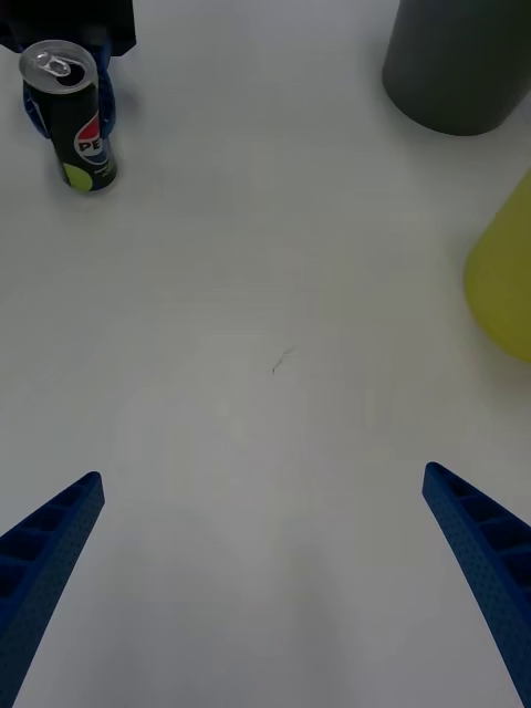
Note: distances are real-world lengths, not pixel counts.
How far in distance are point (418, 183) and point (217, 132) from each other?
0.218m

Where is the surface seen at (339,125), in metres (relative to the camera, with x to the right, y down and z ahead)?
(0.086, -0.256, 0.476)

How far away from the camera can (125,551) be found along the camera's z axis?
286 mm

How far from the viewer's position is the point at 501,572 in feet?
0.353

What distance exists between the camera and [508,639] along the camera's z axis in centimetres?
10.3

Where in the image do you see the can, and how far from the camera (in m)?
[72, 113], 0.320 m

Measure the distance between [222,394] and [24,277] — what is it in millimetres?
190

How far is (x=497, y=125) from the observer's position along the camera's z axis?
50.2cm

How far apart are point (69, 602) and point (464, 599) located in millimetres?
266

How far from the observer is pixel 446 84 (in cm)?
44.4

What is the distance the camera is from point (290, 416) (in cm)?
34.0

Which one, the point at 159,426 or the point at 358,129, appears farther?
the point at 358,129

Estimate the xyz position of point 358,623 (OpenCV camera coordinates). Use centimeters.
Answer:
(6.5, 17.7, 28.7)

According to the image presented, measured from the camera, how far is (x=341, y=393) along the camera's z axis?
13.88 inches

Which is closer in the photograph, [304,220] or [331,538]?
[331,538]

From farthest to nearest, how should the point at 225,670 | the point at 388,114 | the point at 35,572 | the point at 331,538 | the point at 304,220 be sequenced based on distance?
the point at 388,114
the point at 304,220
the point at 331,538
the point at 225,670
the point at 35,572

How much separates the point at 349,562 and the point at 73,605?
0.598 feet

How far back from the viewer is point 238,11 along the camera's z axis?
528 mm
